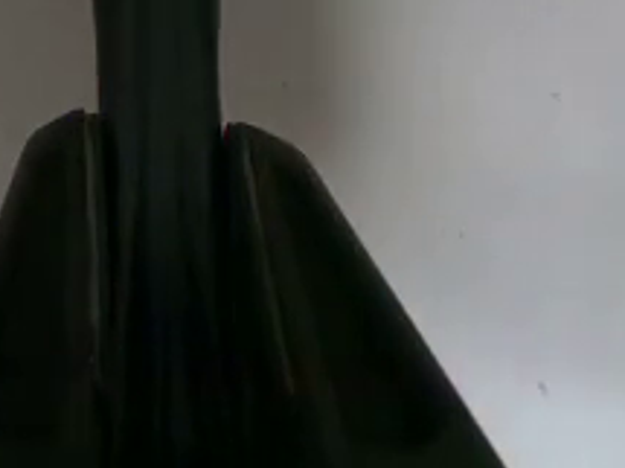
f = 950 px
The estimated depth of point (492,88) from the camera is 20.2 centimeters.
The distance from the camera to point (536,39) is 20.2 centimeters.
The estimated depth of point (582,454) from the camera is 21.3 centimeters.
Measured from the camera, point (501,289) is 20.6 centimeters away.
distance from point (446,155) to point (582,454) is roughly 6.7 centimeters
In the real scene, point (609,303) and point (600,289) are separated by 0.3 centimeters, point to point.
